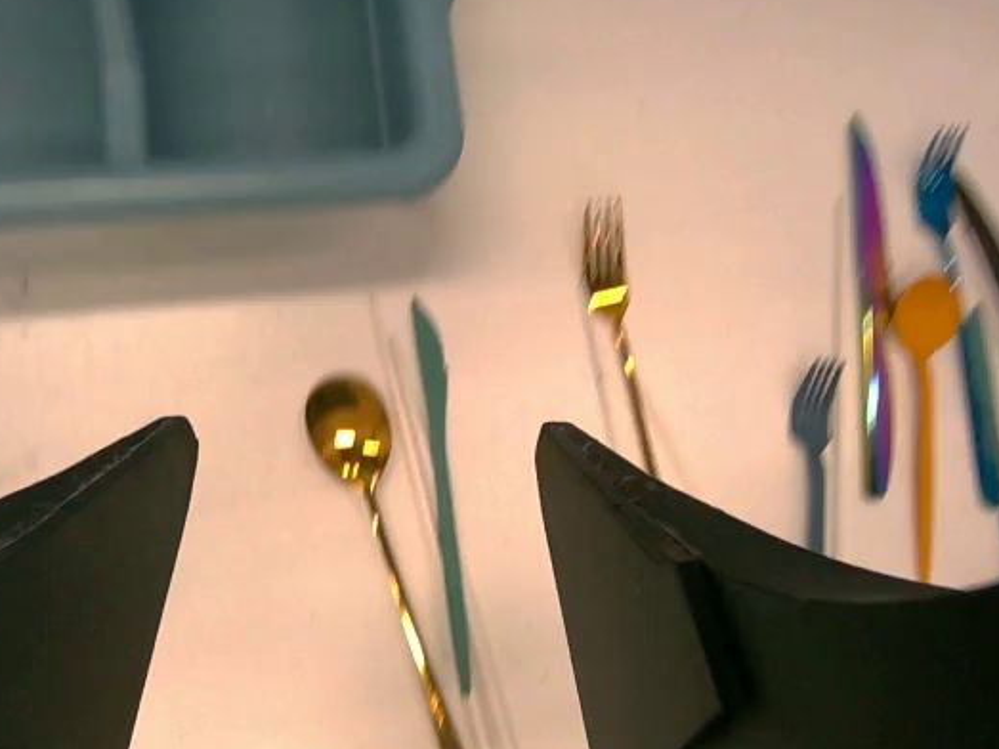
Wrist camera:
end effector lateral offset to the teal knife at [442, 511]	right 3 centimetres
the teal knife at [442, 511] ahead of fingertips along the gripper's pointing direction	9 centimetres
the gold spoon at [348, 427] lateral side relative to the gripper	left
the gold spoon at [348, 427] approach depth from fingertips	12 centimetres
